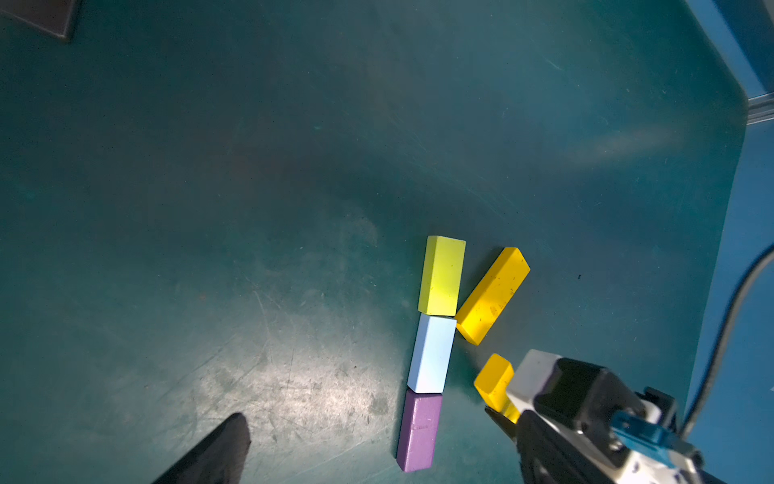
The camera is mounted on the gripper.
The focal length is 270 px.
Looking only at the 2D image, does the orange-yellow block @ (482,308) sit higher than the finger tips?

Yes

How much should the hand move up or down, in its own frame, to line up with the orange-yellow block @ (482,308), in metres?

Down by 0.058 m

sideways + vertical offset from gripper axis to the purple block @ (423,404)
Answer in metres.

Right by 0.033 m; down by 0.114 m

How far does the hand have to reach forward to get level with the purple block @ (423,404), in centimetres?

8.4 cm

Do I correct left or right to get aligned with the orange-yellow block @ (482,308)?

Right

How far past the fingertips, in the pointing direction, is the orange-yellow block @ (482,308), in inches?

5.1 in

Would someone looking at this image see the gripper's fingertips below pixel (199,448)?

No

